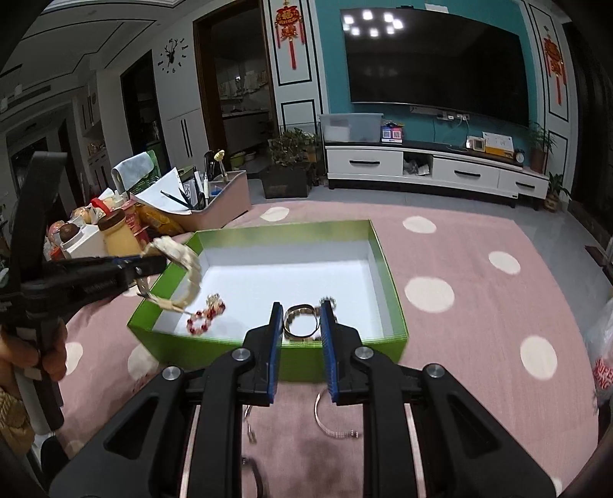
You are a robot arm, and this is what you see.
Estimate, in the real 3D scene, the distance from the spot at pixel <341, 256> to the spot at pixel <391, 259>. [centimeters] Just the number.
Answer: 8.4
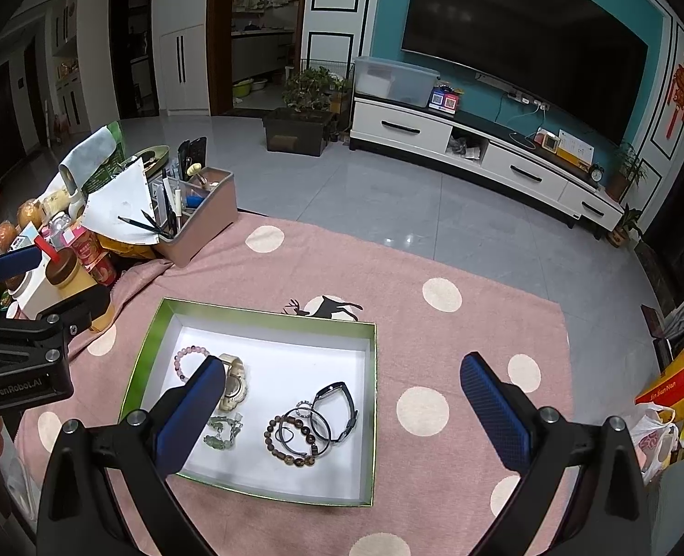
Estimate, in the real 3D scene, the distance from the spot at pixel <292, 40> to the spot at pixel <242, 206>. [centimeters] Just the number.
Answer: 312.0
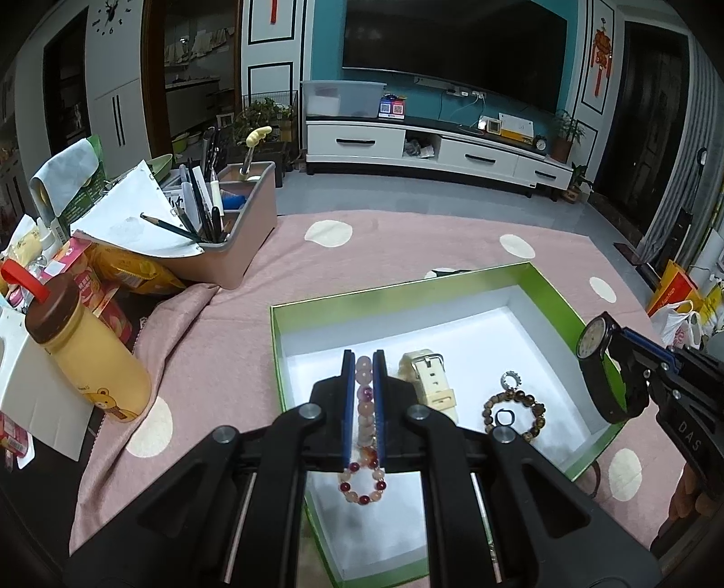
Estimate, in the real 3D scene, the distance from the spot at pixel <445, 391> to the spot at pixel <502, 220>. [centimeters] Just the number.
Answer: 157.1
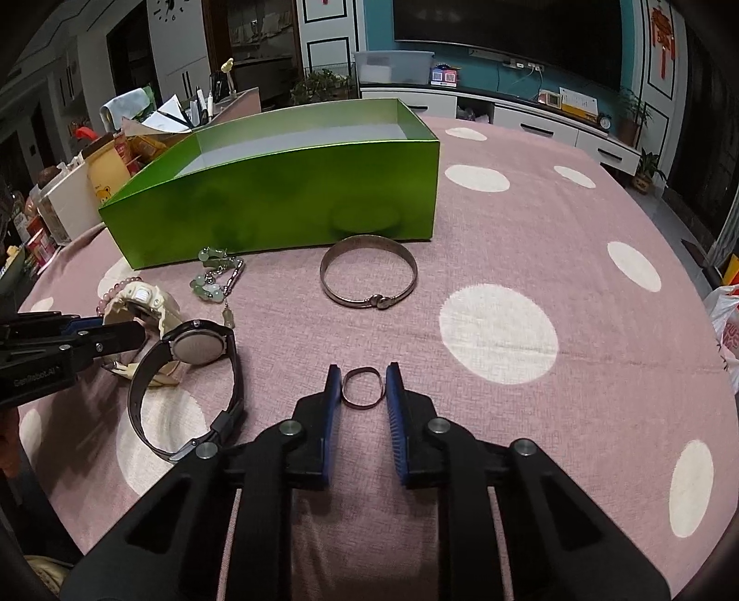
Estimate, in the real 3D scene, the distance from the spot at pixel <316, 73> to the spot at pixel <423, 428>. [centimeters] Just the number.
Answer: 216.7
